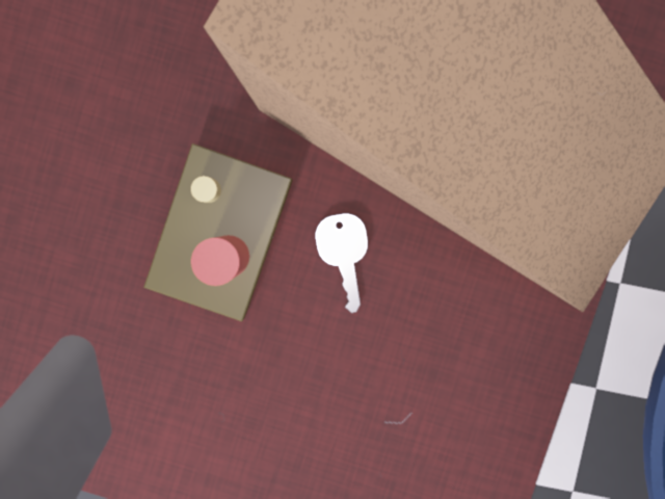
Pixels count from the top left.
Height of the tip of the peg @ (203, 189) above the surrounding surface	1.1 centimeters
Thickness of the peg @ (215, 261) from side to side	1.8 centimeters
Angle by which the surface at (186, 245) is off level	0 deg
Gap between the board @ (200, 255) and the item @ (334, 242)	1.8 centimeters
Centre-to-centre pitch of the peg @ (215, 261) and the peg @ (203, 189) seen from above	3.0 centimeters
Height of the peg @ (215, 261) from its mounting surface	3.1 centimeters
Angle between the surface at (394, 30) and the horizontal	35 deg
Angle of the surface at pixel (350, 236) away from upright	90 deg
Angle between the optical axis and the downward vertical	3 deg
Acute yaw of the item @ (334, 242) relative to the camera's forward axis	5 deg
